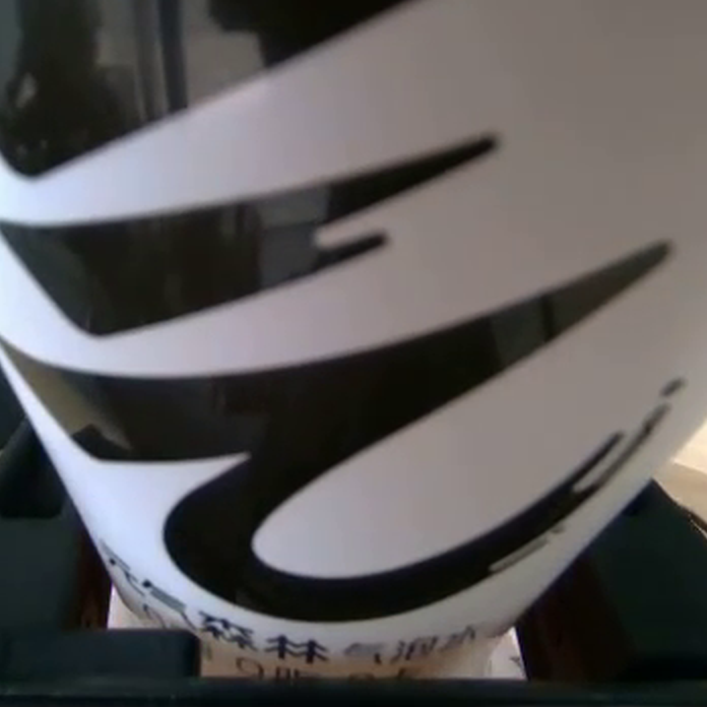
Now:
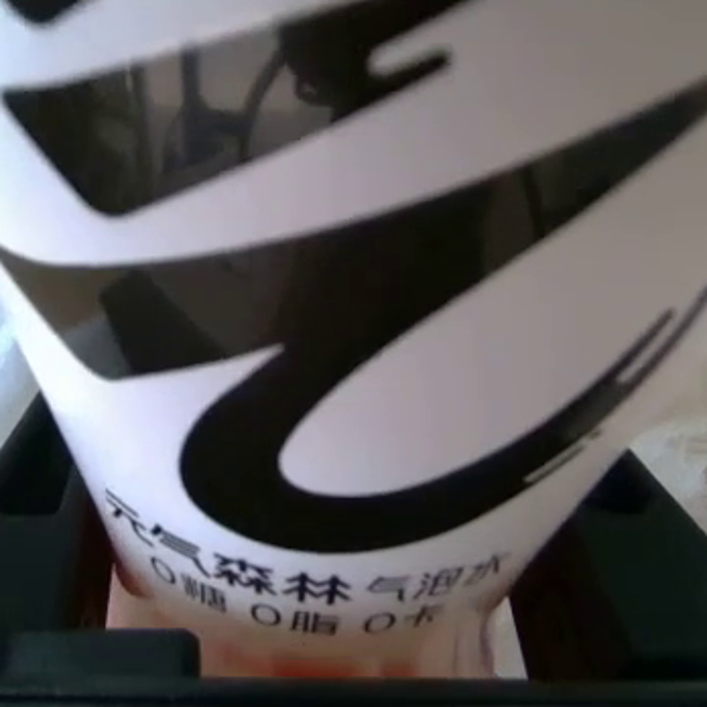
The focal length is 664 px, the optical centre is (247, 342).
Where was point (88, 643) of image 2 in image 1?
on the gripper
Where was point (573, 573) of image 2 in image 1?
on the gripper
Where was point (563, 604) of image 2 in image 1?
on the gripper
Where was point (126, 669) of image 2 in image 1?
on the gripper
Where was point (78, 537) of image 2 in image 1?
on the gripper
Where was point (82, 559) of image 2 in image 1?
on the gripper
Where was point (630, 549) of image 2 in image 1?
on the gripper
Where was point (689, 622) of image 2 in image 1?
on the gripper
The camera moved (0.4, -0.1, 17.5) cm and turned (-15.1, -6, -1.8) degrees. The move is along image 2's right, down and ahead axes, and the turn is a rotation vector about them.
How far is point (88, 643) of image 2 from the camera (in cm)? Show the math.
Same point in image 1: it moves with the camera, so can't triangulate
Depth by eye: about 6.5 cm
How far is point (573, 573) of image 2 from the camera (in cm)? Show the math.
Same point in image 1: it moves with the camera, so can't triangulate
Depth by eye: about 7.7 cm
